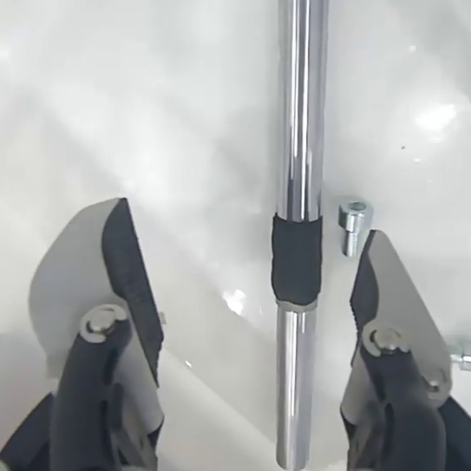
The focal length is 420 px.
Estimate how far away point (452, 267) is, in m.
0.16
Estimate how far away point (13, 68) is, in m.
0.15
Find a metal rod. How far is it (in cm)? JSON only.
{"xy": [303, 63], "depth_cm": 12.7}
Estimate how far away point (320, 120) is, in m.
0.14
